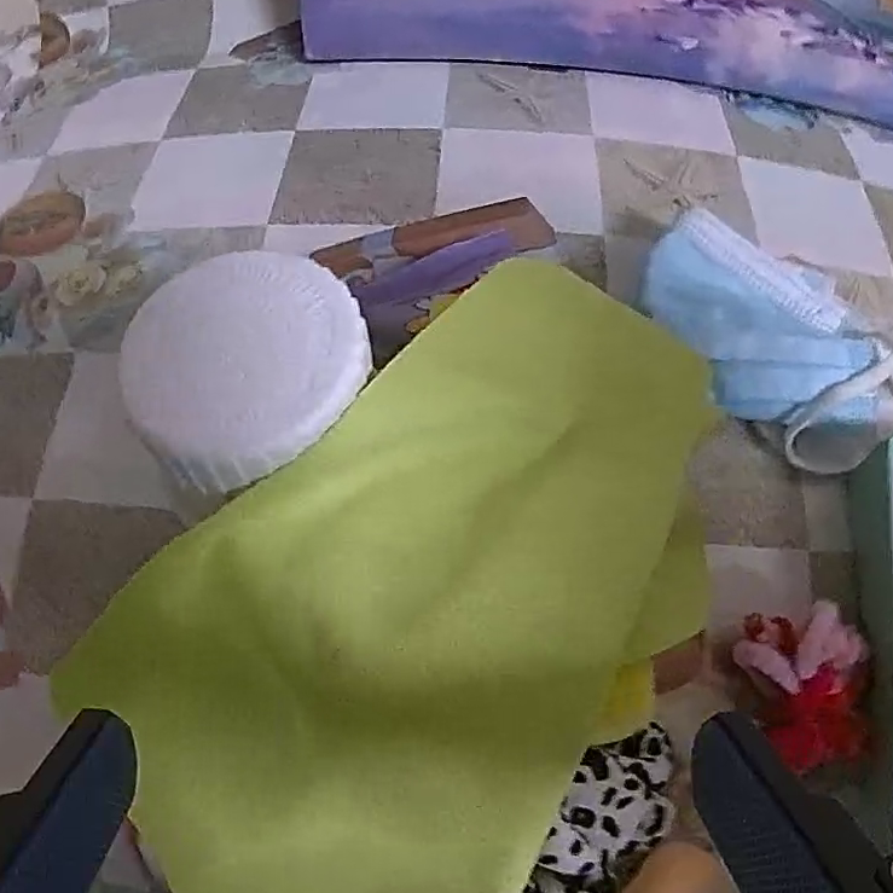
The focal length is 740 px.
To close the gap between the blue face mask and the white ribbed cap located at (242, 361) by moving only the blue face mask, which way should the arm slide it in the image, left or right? left
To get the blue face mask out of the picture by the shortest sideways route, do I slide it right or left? right
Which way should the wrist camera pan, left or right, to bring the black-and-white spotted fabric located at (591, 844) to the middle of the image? right
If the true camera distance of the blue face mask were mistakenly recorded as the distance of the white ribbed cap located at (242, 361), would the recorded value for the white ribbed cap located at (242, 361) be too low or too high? too high
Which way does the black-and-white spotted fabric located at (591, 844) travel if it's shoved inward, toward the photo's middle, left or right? left
